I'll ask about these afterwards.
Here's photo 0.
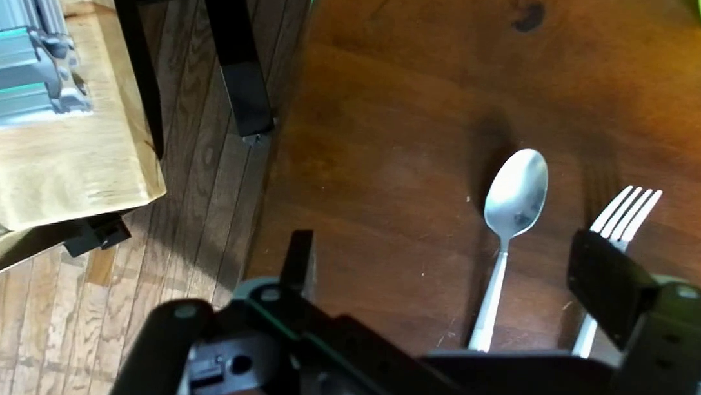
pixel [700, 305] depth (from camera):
10.9cm
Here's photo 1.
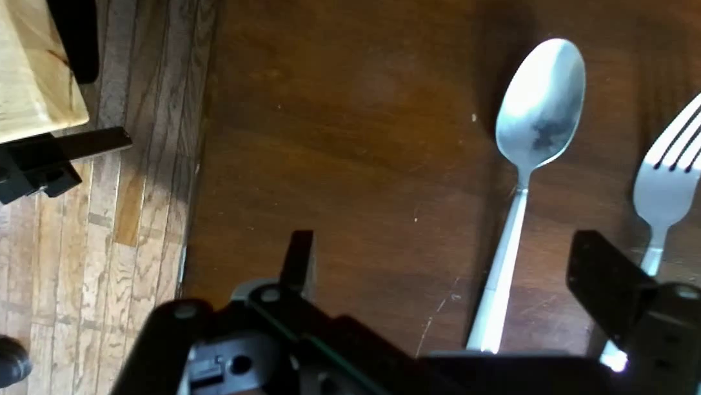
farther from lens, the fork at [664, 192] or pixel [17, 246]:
Pixel [17, 246]
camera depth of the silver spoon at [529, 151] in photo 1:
21.1cm
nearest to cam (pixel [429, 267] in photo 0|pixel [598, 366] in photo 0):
Pixel [598, 366] in photo 0
